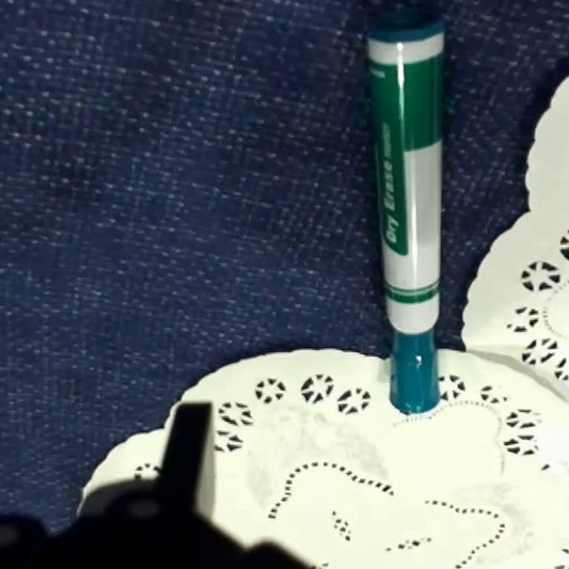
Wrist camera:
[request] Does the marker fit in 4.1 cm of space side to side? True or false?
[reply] true
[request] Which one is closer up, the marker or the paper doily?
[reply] the marker
